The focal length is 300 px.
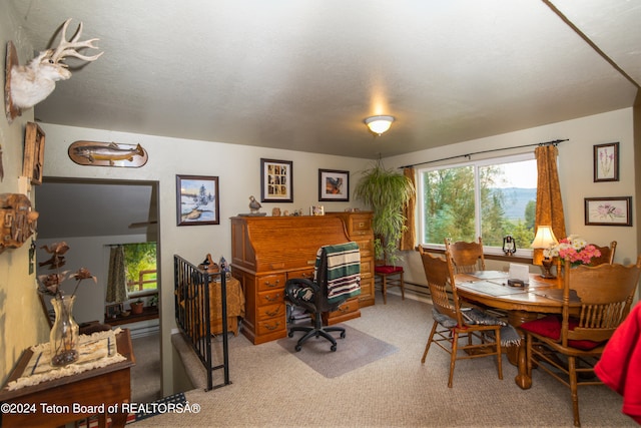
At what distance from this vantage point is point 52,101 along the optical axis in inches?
94.9

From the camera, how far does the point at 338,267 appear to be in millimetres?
2982

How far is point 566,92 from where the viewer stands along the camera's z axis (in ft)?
8.03

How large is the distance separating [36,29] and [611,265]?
3.47m

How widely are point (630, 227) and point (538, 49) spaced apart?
7.53ft

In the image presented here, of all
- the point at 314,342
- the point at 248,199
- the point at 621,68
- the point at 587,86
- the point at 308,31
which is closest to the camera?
the point at 308,31

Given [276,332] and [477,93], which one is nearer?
[477,93]

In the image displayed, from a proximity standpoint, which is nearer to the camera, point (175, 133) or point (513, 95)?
point (513, 95)

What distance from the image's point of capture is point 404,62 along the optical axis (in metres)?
1.89

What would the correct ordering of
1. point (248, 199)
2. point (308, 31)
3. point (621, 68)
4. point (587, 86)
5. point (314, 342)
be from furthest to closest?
point (248, 199) > point (314, 342) > point (587, 86) > point (621, 68) > point (308, 31)

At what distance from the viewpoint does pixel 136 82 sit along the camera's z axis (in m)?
2.11

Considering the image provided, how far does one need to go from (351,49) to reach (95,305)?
20.8 ft

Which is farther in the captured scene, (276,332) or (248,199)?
(248,199)

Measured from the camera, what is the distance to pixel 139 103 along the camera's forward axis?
250cm

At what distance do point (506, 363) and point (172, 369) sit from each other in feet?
11.7

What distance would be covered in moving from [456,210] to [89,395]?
441cm

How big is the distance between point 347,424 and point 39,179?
245cm

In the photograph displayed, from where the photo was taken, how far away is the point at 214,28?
1522 millimetres

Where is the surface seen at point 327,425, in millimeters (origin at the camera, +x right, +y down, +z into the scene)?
(42, 1376, 1966)

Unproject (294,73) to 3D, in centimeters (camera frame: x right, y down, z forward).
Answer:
(-17, -94, 202)

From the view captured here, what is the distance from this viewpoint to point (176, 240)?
3660 mm

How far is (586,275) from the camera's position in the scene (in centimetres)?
190

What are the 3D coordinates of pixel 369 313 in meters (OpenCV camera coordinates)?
(0.67, 1.36, 4.14)
